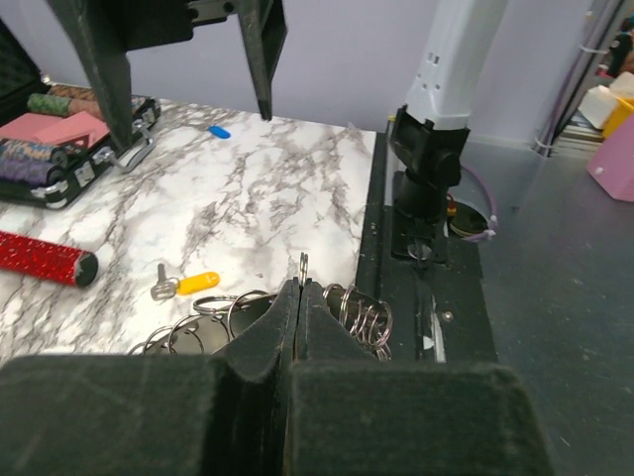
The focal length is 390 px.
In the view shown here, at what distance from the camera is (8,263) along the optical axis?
396 mm

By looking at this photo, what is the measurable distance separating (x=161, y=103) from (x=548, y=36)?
0.700 m

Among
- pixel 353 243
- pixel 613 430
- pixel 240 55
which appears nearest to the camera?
pixel 613 430

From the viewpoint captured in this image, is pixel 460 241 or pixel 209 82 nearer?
pixel 460 241

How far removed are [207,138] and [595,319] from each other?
24.41 inches

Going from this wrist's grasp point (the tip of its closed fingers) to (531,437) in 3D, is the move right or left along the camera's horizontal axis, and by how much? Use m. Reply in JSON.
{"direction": "right", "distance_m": 0.023}

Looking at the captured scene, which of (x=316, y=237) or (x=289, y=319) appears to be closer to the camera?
(x=289, y=319)

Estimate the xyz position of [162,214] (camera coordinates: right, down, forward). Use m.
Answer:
(-0.206, -0.037, 0.509)

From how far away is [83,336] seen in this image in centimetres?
36.6

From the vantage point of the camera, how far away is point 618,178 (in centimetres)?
62.4

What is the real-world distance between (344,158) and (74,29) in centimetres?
52.4

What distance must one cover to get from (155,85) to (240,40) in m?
0.214

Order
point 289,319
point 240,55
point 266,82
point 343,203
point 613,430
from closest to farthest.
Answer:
point 289,319
point 266,82
point 613,430
point 343,203
point 240,55

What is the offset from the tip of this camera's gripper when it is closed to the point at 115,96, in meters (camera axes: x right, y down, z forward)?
(-0.087, -0.085, 0.026)

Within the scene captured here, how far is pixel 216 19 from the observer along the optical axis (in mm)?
217

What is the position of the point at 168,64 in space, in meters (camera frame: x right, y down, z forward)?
(-0.297, -0.350, 0.759)

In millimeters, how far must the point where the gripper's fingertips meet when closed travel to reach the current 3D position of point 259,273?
305

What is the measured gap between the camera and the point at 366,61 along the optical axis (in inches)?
28.11

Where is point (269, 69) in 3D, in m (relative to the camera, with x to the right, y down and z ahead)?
(-0.024, -0.082, 0.184)

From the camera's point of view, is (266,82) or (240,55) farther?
(240,55)

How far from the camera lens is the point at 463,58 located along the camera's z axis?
381 mm

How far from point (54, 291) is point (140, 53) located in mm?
553

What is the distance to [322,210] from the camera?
54.5 cm

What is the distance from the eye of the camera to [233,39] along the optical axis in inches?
28.06

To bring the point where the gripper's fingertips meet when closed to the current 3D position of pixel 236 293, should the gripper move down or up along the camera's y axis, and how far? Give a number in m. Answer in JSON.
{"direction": "down", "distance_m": 0.036}

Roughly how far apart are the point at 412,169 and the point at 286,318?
1.324 feet

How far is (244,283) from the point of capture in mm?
435
